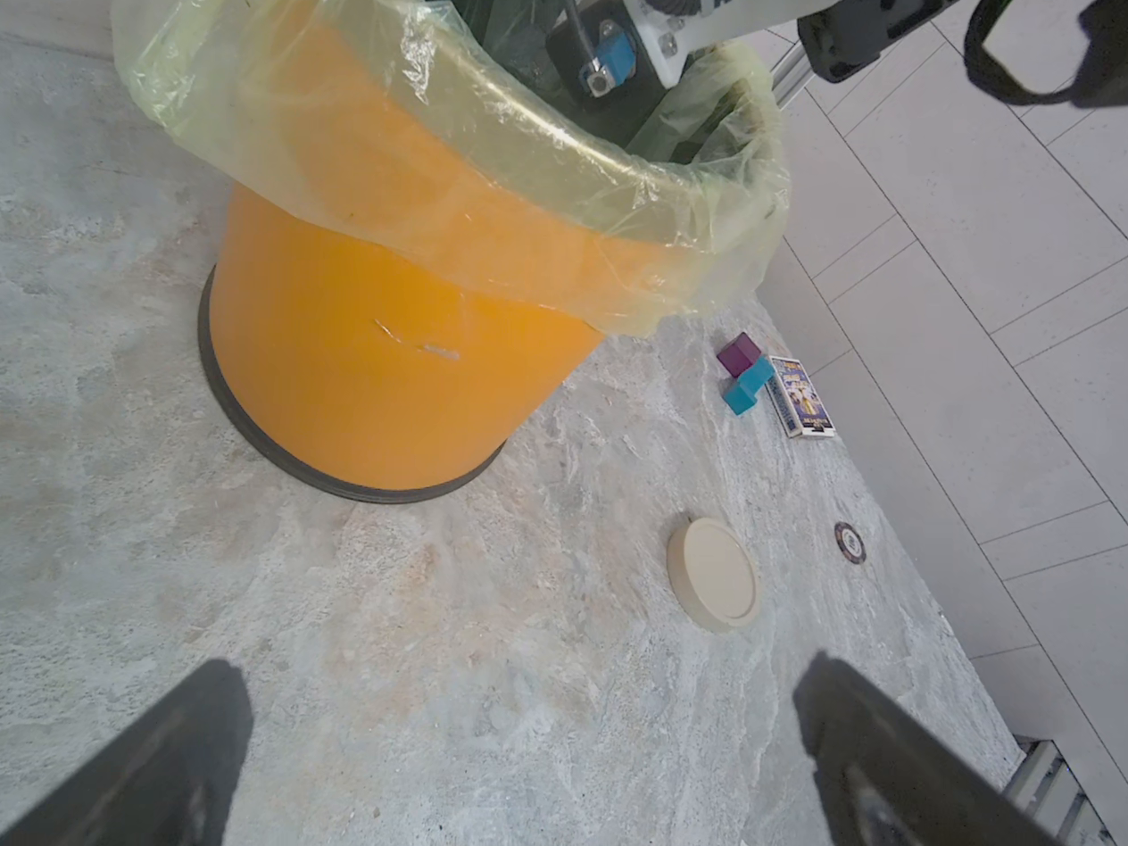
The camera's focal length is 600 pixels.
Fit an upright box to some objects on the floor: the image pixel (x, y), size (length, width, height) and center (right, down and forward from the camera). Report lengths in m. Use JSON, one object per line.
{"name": "beige round lid", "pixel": [711, 574], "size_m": [0.080, 0.073, 0.017], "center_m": [0.116, 0.105, 0.499]}

